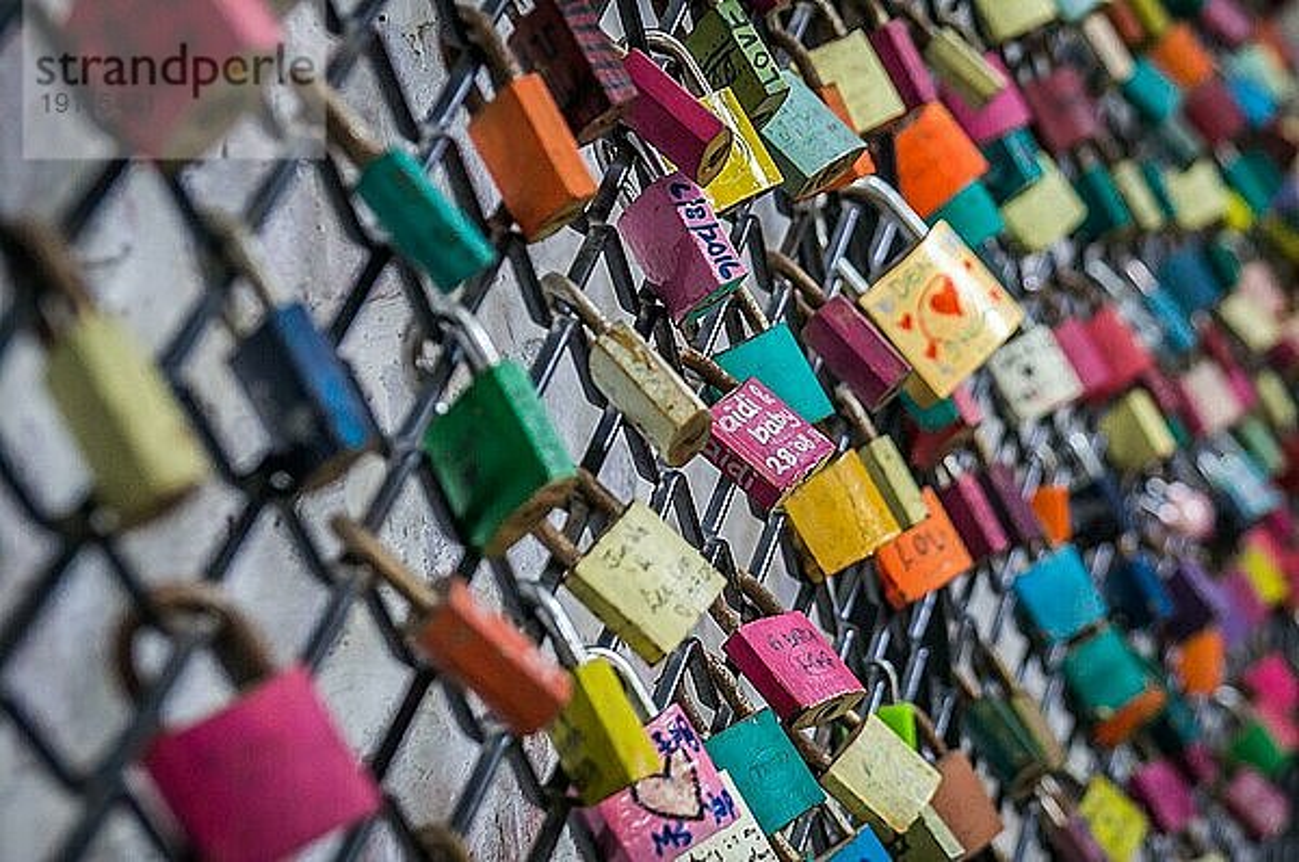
To pick up the orange padlock @ (x=936, y=159), how wide is it across?
(1) 2 cm
(2) 4 cm
(2) 4 cm
What is the longest measurement of the padlock @ (x=295, y=380)?
(1) 6 cm
(2) 12 cm
(1) 6 cm
In the real world, how wide is the green padlock @ (x=496, y=449)?
(1) 6 cm
(2) 3 cm
(2) 3 cm
What's the 3D distance the orange padlock @ (x=936, y=159) to the turquoise padlock @ (x=776, y=362)?
(1) 15 cm
(2) 25 cm
(1) 15 cm
Can you estimate how far the padlock @ (x=295, y=380) is from the pink padlock @ (x=786, y=659)?
(1) 4 cm
(2) 21 cm
(3) 12 cm
(4) 7 cm
(2) 21 cm
Please tell me the depth of the padlock @ (x=295, y=380) as seen from the camera.
(1) 102 cm
(2) 63 cm
(2) 63 cm
